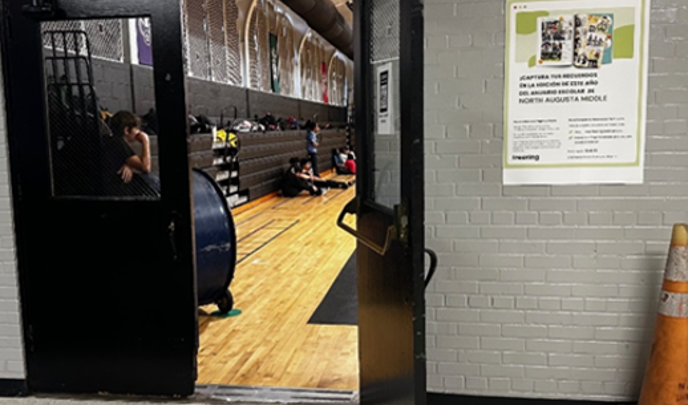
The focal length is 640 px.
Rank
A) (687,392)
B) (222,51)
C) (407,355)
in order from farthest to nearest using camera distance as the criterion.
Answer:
(222,51), (687,392), (407,355)

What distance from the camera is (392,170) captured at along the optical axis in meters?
2.56

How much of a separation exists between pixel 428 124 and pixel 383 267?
78 centimetres

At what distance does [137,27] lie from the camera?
4.41m

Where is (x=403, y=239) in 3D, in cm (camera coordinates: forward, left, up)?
(227, -21, -13)

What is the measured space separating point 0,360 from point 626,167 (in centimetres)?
332

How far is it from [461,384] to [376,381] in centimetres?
55

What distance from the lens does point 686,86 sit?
291cm

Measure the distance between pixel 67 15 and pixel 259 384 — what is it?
2.20 meters

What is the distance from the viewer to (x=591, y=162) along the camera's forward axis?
298 cm

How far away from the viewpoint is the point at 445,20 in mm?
2959

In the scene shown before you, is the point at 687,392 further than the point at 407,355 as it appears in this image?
Yes

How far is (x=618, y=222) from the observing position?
9.88 feet

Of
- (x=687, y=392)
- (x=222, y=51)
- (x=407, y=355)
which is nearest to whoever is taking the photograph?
(x=407, y=355)

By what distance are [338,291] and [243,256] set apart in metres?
1.75

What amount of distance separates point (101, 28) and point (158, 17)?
1.61ft

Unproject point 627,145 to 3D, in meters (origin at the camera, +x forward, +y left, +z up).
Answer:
(2.95, -1.27, 0.26)

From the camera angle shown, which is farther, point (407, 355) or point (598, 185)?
point (598, 185)

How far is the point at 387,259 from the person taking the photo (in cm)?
254

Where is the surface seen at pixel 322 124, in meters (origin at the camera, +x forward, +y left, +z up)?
(18.31, 0.64, 2.24)

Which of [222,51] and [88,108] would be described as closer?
[88,108]

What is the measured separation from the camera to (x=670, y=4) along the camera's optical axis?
9.42ft

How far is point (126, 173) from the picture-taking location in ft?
10.5
